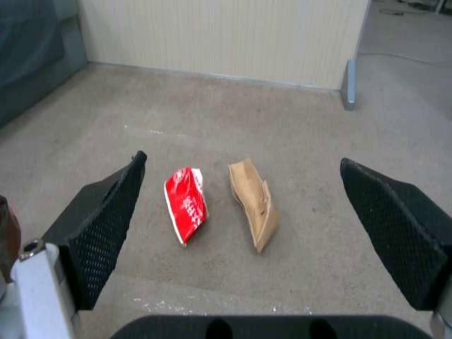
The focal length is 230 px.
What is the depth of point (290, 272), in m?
0.471
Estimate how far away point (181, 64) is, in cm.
108.5
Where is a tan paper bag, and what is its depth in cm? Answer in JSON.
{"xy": [254, 208], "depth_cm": 53.2}
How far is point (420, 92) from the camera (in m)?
1.084
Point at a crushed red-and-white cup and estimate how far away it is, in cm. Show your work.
Location: (186, 204)
Edges: (181, 168), (190, 237)
Size in the image = sqrt((190 - 181)^2 + (237 - 168)^2) = 70 px
Actual size: about 15.2 cm
Depth = focal length * actual size / size in the image = 230 * 15.2 / 70 = 49.9 cm
